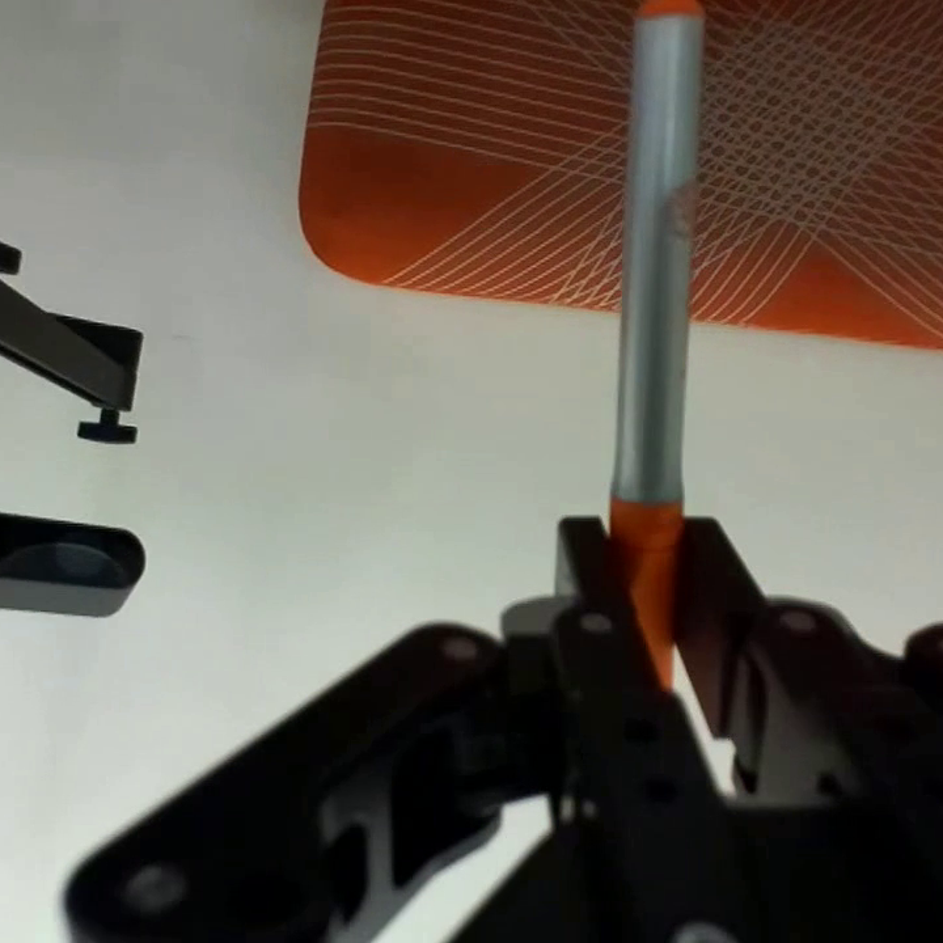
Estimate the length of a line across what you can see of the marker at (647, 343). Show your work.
Actual span ≈ 1.1 cm
Endpoints: (619, 343), (686, 345)
Span in the image = √((686 − 619)² + (345 − 343)²) = 67 px
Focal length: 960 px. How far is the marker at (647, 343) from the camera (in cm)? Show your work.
Depth = focal length × actual span / span in the image = 960 × 1.1 / 67 = 15.8 cm
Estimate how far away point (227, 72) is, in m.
1.045
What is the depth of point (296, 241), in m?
1.031
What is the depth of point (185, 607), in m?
1.007
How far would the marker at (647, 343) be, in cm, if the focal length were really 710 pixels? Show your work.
Depth = focal length × actual span / span in the image = 710 × 1.1 / 67 = 11.7 cm
